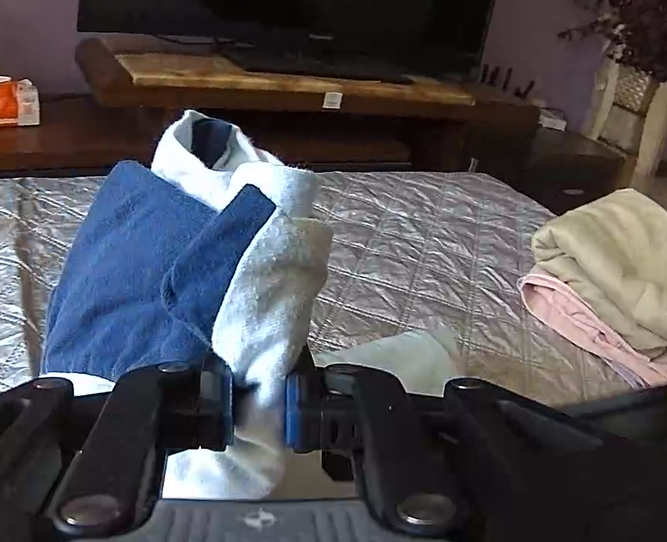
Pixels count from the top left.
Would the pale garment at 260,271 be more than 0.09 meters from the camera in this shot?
yes
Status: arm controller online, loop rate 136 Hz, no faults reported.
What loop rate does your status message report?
136 Hz
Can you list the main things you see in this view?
Gripper, garments, bed, TV, wooden stand, dried plant
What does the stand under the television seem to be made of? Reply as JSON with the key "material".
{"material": "wood"}
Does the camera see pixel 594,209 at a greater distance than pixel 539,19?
no
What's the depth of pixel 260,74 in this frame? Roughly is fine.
1.09 meters
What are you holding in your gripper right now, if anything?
A blue and white garment
